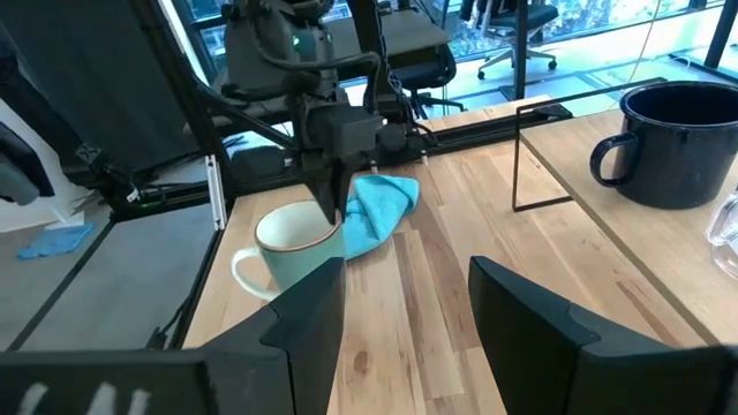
Q1. Right or left: which way to slide the gripper toward the black mug seen at (675, 143)?
A1. Right

Q2. Please say if the handle seen at (624, 138) is on the left or right of the tool.
A2. Right

Q3. How far forward must the end effector still travel before its fingertips come level with the black mug seen at (675, 143)?
A3. 22.1 centimetres

Q4. How much further along its pointing direction must the tool tip go to reach the level of the handle seen at (624, 138)?
A4. 25.0 centimetres

